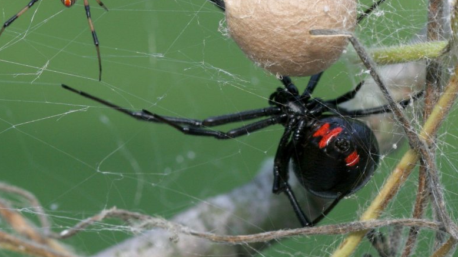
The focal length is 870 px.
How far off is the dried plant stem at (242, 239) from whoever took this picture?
The dried plant stem at (242, 239) is at a depth of 0.069 m.

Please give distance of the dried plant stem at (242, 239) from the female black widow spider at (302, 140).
In the real scene, the dried plant stem at (242, 239) and the female black widow spider at (302, 140) are separated by 0.018 m, point to point.

